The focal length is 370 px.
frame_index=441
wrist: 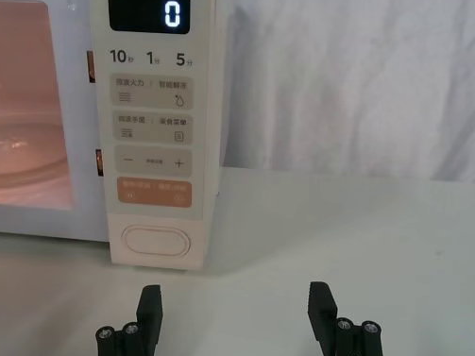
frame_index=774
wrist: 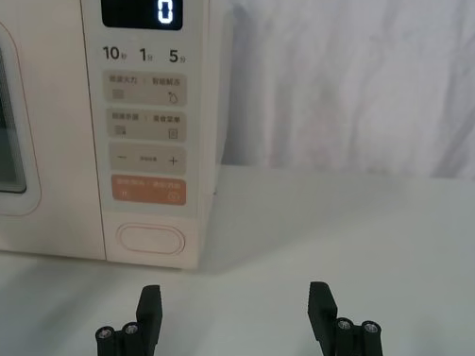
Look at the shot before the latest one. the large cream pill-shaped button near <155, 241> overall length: 58 millimeters
